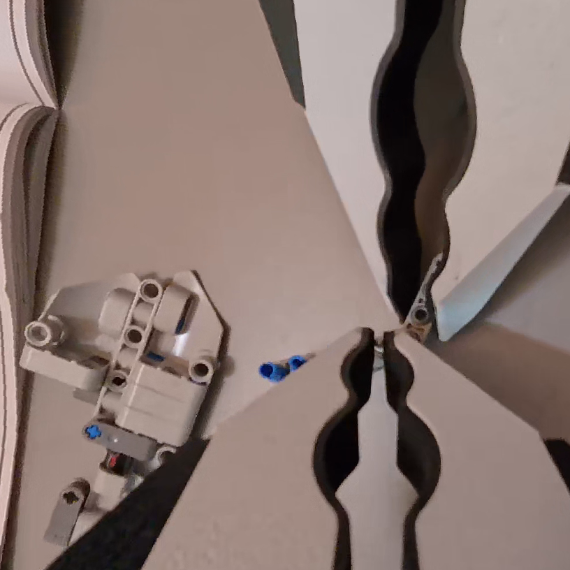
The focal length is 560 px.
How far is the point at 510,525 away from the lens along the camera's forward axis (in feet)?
0.232

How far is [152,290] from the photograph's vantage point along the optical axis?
198mm

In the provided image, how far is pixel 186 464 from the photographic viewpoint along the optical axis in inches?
3.58

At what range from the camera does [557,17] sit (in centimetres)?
9.6

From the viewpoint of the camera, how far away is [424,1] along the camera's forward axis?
118mm

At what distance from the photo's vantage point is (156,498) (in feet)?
0.277

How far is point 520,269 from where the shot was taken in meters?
0.160

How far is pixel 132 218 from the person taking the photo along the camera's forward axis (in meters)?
0.211
